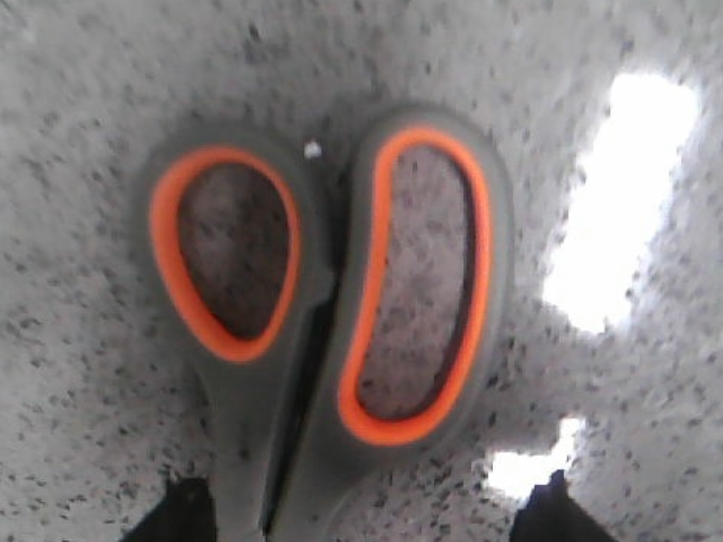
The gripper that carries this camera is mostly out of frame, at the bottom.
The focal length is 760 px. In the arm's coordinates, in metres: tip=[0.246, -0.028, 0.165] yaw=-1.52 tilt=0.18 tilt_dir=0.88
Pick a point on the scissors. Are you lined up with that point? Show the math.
Scissors: at (297, 436)
Where the gripper would land: (389, 437)
Offset right in the picture: about -0.019 m
Offset up in the picture: about -0.002 m
Picture right, in the arm's axes = (cos(yaw), sin(yaw)) = (cos(-1.52), sin(-1.52)) = (0.051, -0.999)
Picture up, in the arm's axes = (-sin(yaw), cos(yaw)) = (0.999, 0.051)
Move = offset right * picture right + offset up * picture up = -0.019 * (0.051, -0.999) + (-0.002) * (0.999, 0.051) = (-0.003, 0.019) m
Goal = tip + move = (0.246, -0.028) + (-0.003, 0.019) = (0.243, -0.009) m
Length of the move = sqrt((-0.003)^2 + 0.019^2) = 0.019 m
Lined up (within 0.02 m)? 0.019 < 0.02, so yes
